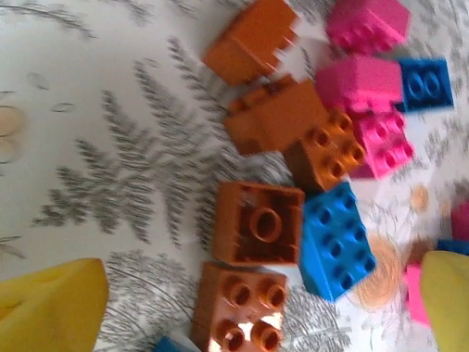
Which direction, right or left from the camera's perspective, does the orange-brown brick @ (328, 152) travel if someone pushes it directly toward the orange-brown lego @ (239, 307)?

left

Would panning the wrist camera slightly right bring the blue lego @ (336, 256) nearer the image centre?

yes

If this photo were printed on thin paper and held up to a light, would the orange-brown lego @ (239, 307) look to the right or left of the blue lego @ (336, 256) when seen from the front?

left

Suppose this picture is shown in a mirrored, selfie-style preview. Does the orange-brown brick @ (328, 152) appear on the left or right side of the orange lego @ (241, 56)?

left

